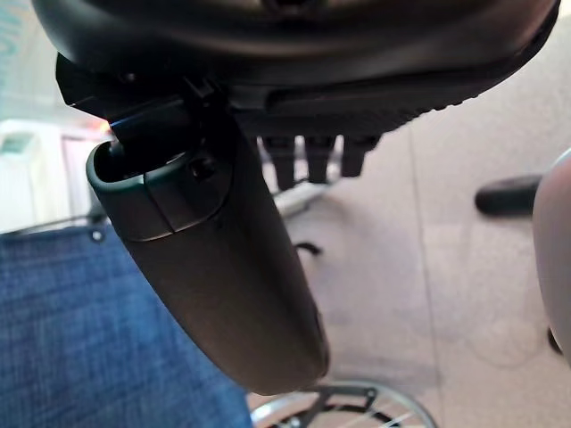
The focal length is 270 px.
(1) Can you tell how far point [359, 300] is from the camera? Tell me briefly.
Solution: 727 millimeters from the camera.
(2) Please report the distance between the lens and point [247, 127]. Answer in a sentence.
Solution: Point [247, 127] sits about 73 millimeters away.
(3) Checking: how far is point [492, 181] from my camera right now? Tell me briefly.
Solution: 566 millimeters, roughly.
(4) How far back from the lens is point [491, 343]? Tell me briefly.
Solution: 582 millimeters or so.
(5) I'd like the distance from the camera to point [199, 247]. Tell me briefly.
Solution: Roughly 65 millimeters.
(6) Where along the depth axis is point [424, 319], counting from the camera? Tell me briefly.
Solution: Approximately 647 millimeters.
